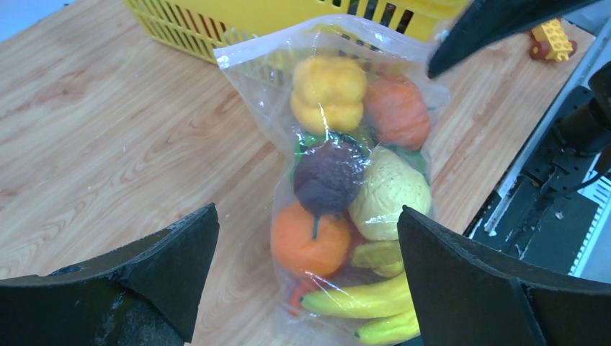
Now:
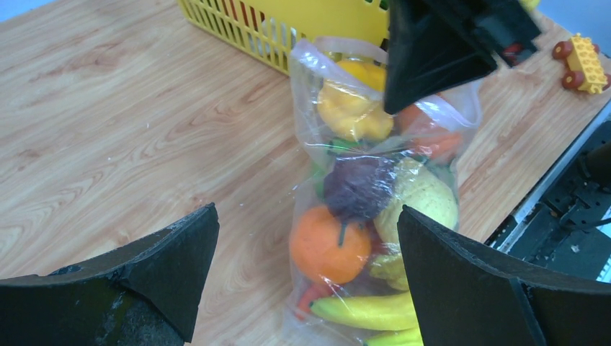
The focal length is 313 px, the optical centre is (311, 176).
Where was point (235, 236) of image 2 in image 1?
[224, 248]
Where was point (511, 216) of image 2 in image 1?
[495, 191]
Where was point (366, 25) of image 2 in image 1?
hidden
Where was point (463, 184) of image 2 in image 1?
[444, 166]
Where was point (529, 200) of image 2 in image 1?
[510, 174]
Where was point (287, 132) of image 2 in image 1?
[265, 138]
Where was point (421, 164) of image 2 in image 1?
[390, 152]
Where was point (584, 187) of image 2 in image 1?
[561, 154]
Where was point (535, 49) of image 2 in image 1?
moved
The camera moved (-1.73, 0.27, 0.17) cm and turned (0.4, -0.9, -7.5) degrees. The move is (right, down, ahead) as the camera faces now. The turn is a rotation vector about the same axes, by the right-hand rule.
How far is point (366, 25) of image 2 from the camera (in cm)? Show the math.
Match in image 1: hidden, so can't triangulate
Estimated depth ≈ 29.7 cm
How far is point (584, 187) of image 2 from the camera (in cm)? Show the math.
Match in image 1: (561, 154)
Lens distortion: small
With the camera's turn undone = (561, 154) rotated by (-0.4, 0.9, 7.5) degrees = (570, 189)
Shift in x = 570 − 584 = -14 px
Pixels from centre = 570 − 311 = 259 px
Depth = (focal length × move right − pixels from centre × move ahead) ÷ shift = (313 × (-1.73) − 259 × 0.17) ÷ (-14) = (-541.49 − 44.03) ÷ (-14) = -585.52 ÷ (-14) = 41.8 cm
